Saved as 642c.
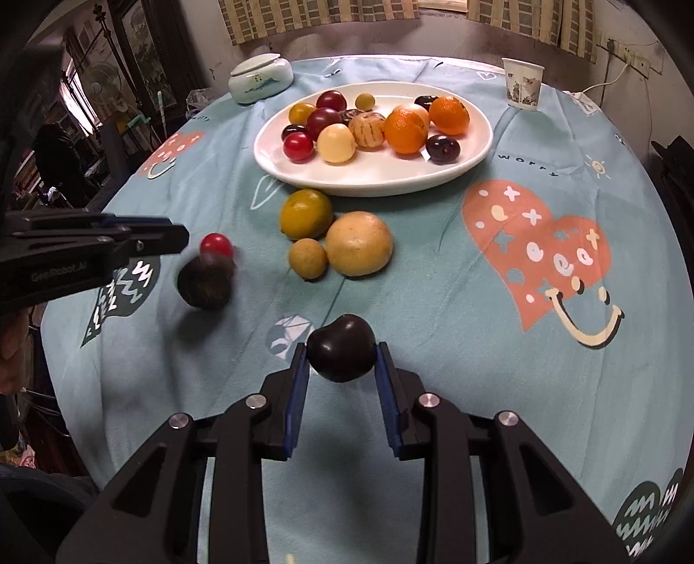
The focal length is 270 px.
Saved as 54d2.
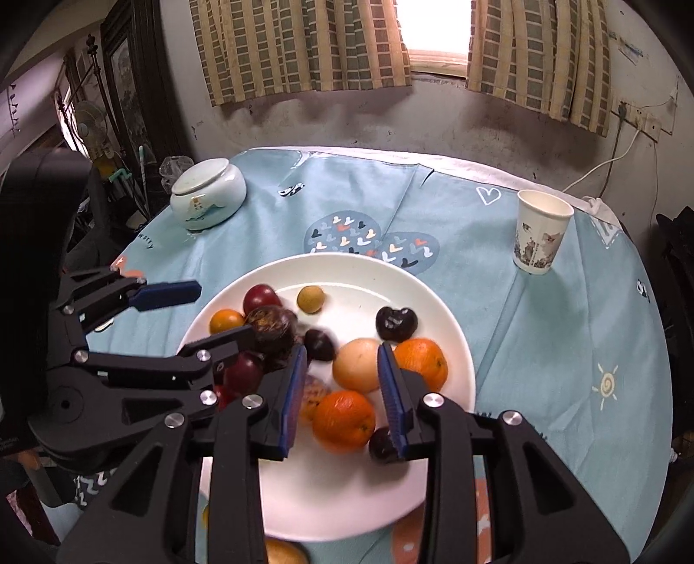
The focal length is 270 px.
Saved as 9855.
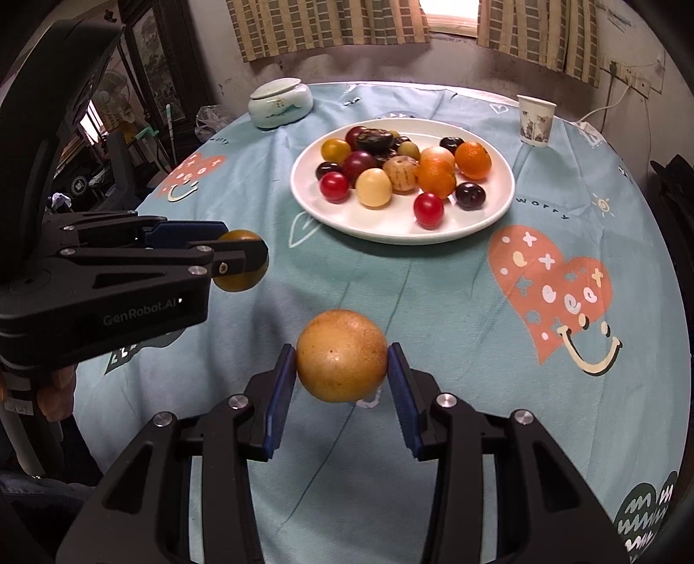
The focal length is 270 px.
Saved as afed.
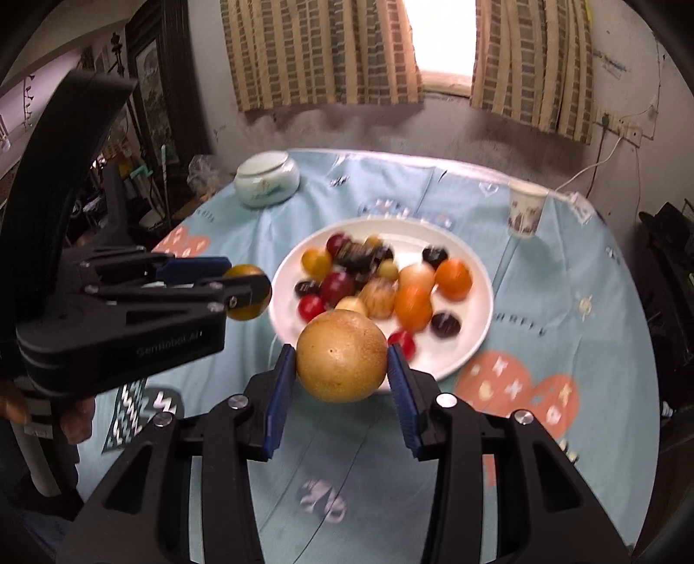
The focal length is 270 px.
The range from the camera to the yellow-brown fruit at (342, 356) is 10.9 cm.
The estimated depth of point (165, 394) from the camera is 24.5 cm.
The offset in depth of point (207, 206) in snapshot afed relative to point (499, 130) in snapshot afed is -23.9 cm.
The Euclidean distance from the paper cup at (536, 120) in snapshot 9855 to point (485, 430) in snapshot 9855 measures 45.8 cm.
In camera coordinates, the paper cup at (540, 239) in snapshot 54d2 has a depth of 22.5 cm.
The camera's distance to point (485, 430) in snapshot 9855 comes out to 6.5 cm.
